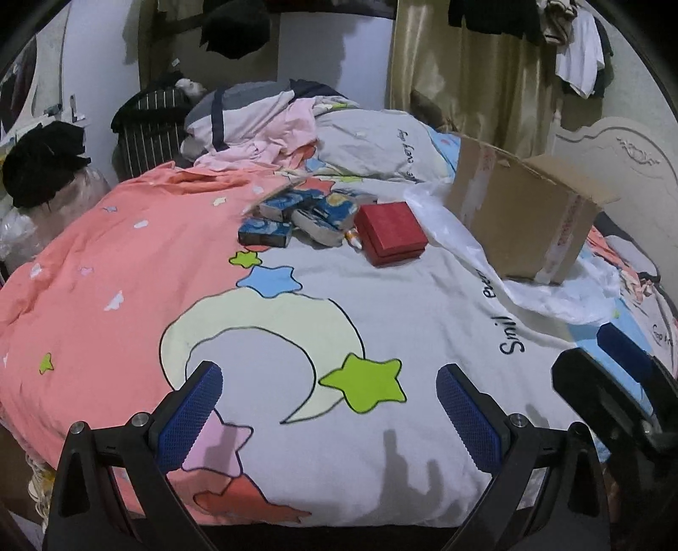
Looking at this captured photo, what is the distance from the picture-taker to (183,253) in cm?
30.2

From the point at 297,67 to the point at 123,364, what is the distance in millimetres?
1461

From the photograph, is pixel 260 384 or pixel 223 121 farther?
pixel 223 121

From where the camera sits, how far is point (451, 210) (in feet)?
1.422

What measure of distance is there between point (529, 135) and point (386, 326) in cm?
183.3

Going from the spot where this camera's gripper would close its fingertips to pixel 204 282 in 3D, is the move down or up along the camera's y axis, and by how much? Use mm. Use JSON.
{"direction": "up", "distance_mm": 42}

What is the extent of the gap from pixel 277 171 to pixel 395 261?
1.323 feet

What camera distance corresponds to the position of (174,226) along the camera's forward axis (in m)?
0.358

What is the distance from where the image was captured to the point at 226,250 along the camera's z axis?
30.9 centimetres

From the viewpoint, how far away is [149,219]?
0.380 meters

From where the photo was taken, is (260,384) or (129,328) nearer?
(260,384)

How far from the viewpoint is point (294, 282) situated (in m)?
0.274

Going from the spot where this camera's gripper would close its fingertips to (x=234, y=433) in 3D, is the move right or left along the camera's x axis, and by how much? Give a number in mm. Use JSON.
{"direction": "left", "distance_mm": 64}

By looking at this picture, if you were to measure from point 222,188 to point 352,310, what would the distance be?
41.2 cm

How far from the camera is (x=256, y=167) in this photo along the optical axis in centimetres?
55.3

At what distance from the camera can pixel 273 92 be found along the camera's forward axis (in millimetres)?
579

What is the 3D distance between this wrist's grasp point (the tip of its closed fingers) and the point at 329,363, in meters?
0.075

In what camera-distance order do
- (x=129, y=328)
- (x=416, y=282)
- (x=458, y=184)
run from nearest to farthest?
(x=129, y=328) < (x=416, y=282) < (x=458, y=184)

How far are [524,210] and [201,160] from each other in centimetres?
70.6

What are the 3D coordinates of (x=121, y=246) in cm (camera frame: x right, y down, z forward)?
(-33.2, -6.9, 31.3)

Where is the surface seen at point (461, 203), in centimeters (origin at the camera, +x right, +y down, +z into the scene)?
(22.9, -14.9, 39.3)

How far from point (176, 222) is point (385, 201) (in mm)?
378

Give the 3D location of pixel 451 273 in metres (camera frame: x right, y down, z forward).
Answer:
(0.152, -0.020, 0.301)

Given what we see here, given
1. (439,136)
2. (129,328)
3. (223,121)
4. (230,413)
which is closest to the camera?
(230,413)

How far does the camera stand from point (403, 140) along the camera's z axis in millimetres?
600

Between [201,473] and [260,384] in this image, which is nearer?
[201,473]

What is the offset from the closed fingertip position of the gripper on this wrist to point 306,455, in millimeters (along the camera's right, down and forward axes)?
(-15, 73, 14)
